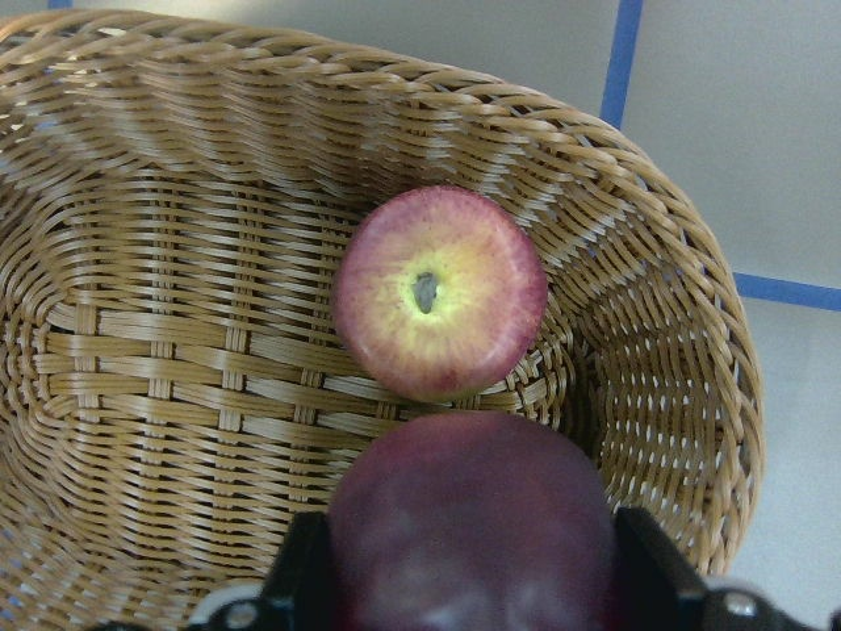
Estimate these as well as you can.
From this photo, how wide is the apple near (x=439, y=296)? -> ~7 cm
